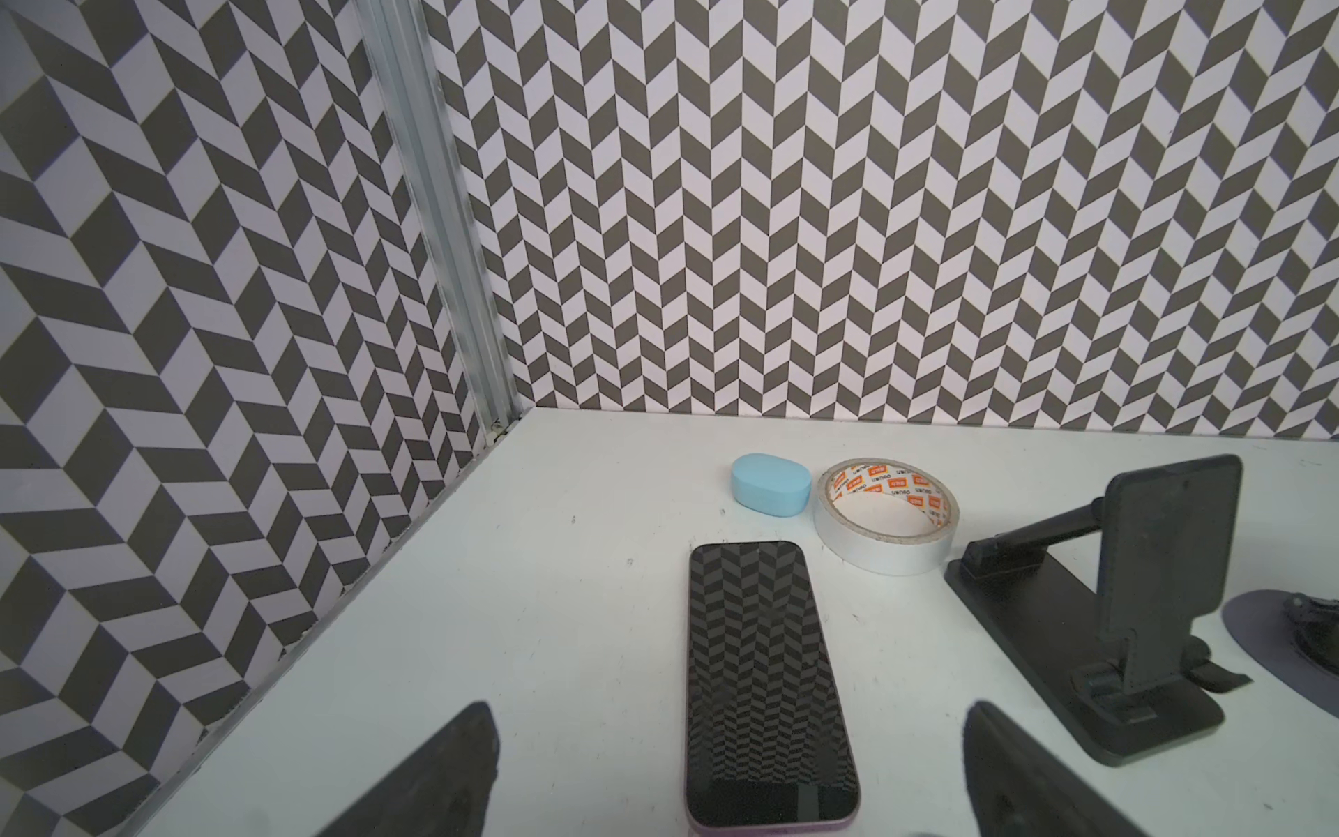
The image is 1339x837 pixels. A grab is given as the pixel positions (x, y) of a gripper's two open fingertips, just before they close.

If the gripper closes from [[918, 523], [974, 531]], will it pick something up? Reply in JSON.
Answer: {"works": true}

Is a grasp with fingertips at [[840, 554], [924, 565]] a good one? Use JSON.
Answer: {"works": false, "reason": "finger_hits_object"}

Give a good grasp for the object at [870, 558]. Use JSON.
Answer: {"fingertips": [[901, 533], [906, 594]]}

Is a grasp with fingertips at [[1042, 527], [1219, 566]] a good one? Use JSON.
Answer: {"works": false, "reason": "slips"}

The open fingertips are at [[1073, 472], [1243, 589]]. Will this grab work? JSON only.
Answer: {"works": true}

